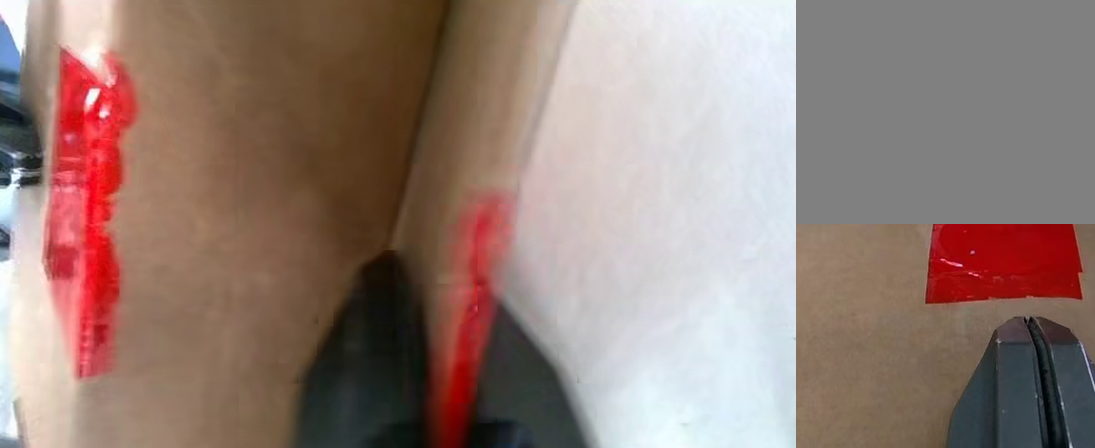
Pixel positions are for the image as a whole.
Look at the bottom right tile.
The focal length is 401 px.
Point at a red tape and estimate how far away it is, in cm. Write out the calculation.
Pixel: (1004, 253)
Endpoints: (929, 254), (1077, 249)
Apparent size = √((1077 − 929)² + (254 − 249)²) = 148 px
Real size ≈ 4.6 cm
Depth = focal length × real size / apparent size = 401 × 4.6 / 148 = 12.5 cm
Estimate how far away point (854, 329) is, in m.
0.110
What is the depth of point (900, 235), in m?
0.129
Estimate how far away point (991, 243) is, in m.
0.127
